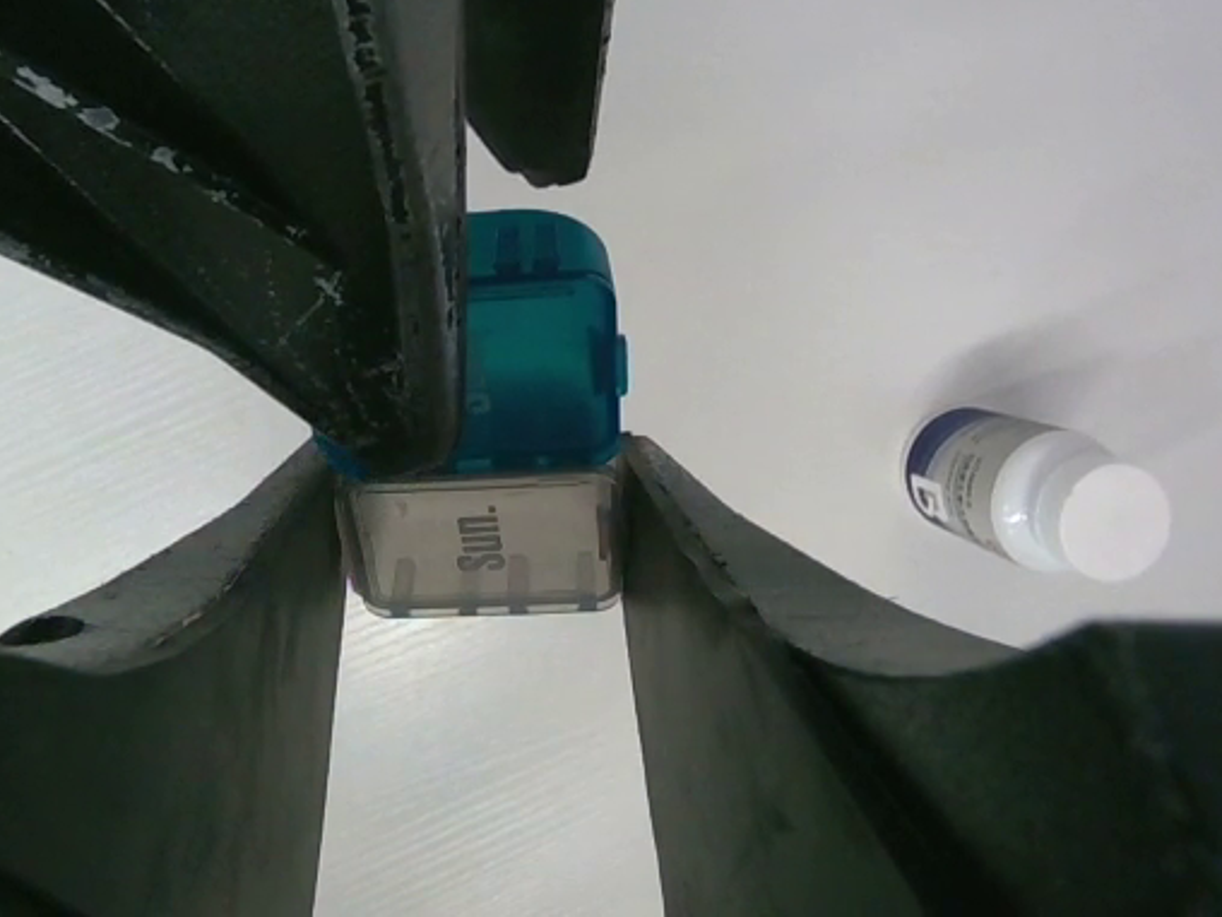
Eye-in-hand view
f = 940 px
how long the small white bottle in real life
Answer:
around 9.0 centimetres
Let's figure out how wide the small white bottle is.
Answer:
around 4.6 centimetres
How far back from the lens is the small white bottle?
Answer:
around 31.0 centimetres
